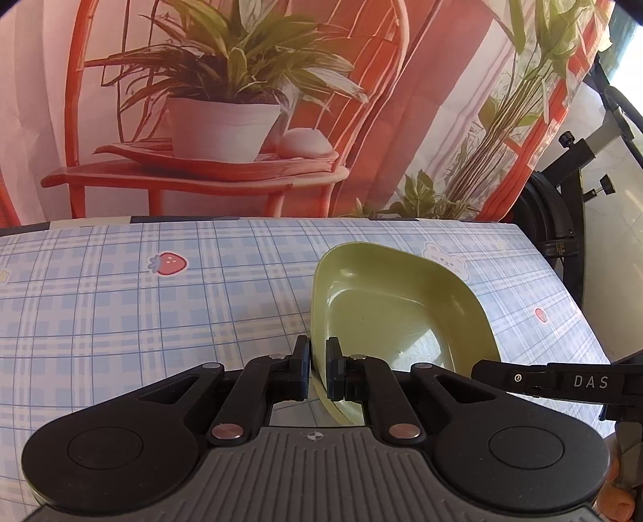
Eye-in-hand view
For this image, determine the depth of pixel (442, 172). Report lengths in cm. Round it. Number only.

54

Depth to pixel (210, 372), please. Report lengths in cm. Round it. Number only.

9

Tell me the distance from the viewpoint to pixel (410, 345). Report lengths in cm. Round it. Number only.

21

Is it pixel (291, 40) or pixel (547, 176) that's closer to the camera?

pixel (291, 40)

